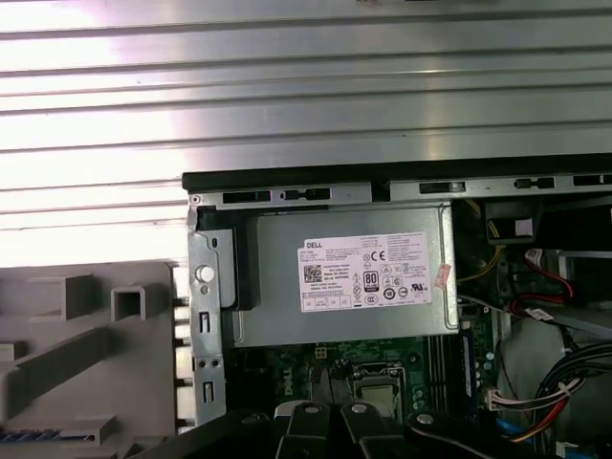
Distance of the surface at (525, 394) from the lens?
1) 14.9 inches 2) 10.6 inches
1
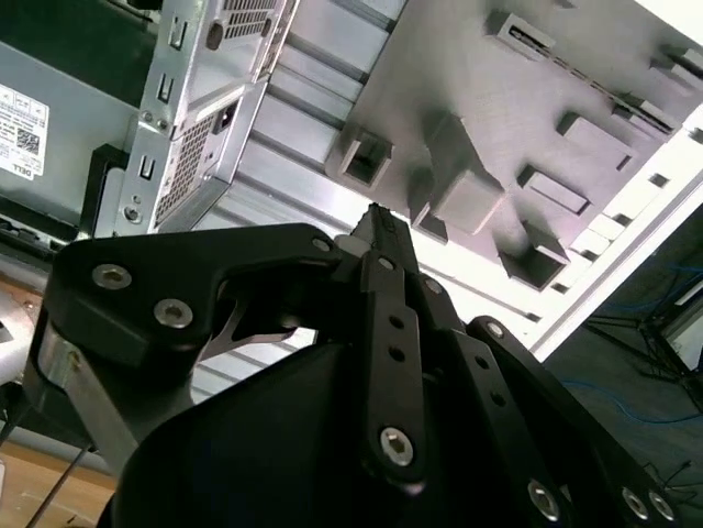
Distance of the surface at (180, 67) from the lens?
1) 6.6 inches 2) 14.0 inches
1
